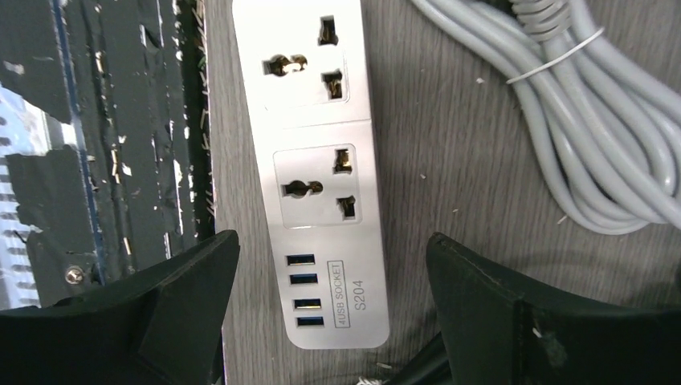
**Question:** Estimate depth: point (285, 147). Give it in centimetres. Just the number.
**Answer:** 14.0

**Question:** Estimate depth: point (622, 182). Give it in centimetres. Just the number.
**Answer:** 13.5

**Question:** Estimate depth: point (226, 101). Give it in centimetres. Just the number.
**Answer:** 16.9

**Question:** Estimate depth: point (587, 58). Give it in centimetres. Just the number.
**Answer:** 13.1

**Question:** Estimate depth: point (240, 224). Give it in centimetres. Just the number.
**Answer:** 18.5

